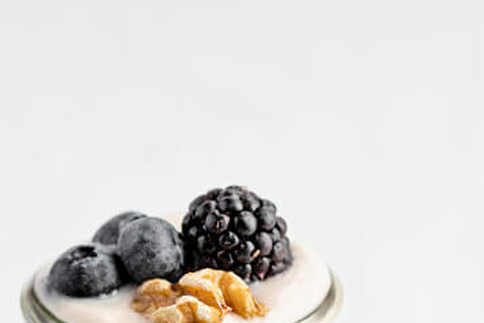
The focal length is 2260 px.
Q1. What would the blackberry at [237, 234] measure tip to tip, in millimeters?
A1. It comes to about 28 mm.

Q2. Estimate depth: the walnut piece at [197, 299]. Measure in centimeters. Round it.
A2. Estimated at 53 cm.

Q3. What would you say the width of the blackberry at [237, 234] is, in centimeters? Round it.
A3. About 2 cm across.

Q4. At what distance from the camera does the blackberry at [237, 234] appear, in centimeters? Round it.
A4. Somewhere near 54 cm.

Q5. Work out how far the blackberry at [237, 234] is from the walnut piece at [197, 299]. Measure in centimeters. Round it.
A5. 2 cm or so.

